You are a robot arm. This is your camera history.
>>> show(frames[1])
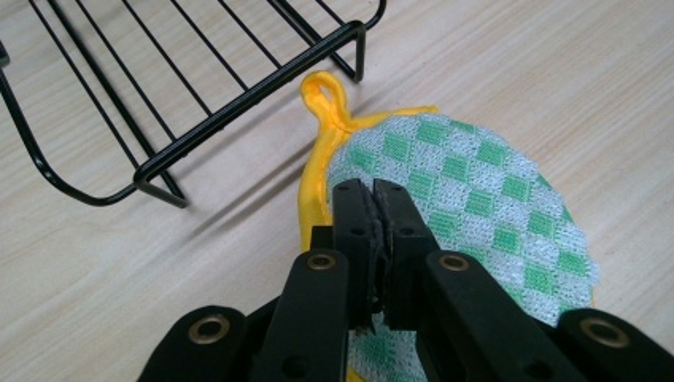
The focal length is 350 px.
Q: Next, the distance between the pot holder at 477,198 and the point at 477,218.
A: 9 mm
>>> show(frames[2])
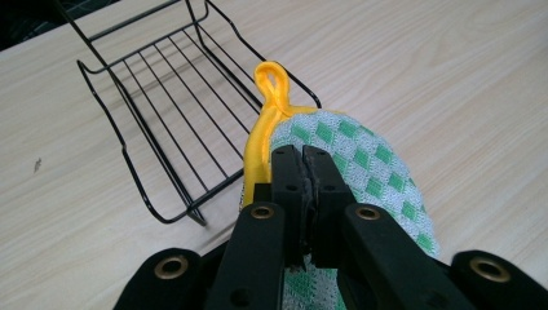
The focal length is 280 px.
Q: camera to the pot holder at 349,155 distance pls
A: 145 mm
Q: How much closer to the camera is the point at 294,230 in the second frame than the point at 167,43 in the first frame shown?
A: 113 mm
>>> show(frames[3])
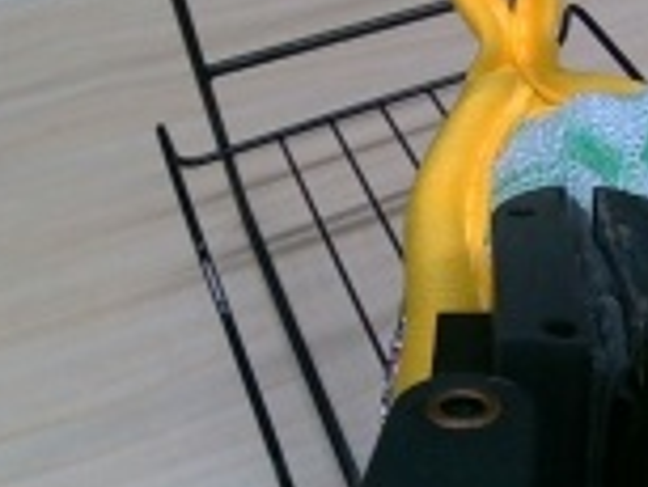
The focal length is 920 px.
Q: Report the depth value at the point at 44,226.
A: 343 mm
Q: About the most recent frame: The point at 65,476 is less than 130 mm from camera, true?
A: nope
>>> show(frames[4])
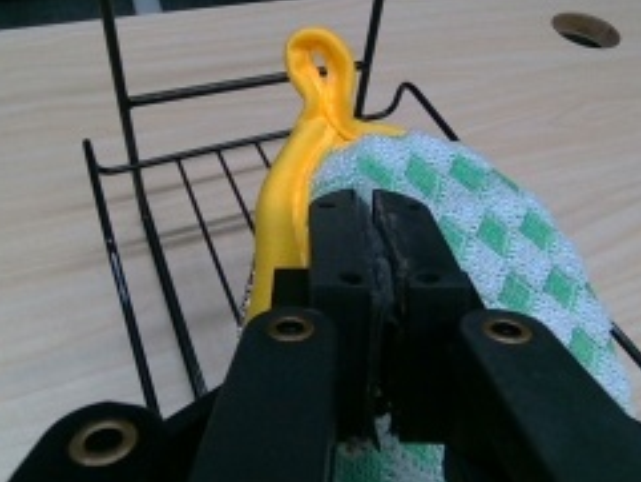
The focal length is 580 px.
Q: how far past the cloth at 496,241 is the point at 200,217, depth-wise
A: 108 mm
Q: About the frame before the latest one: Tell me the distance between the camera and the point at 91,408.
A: 292 mm
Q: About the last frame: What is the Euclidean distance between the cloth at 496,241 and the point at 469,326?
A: 72 mm
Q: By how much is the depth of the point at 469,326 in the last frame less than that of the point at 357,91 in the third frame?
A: 292 mm
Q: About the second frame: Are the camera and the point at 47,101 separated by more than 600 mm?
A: nope
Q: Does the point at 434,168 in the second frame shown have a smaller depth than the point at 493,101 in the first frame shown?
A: nope
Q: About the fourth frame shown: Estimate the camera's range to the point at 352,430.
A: 85 mm
